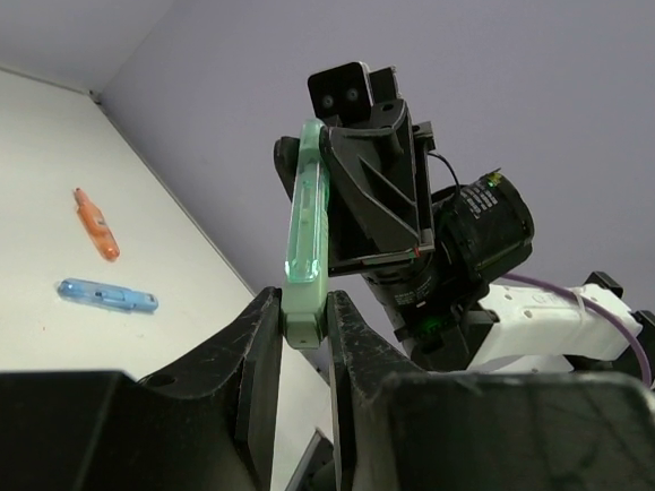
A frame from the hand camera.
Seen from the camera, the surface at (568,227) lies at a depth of seventy centimetres.
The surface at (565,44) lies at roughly sixty-seven centimetres from the camera.
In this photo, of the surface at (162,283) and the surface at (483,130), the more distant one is the surface at (483,130).
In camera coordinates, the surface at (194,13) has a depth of eighty-one centimetres.
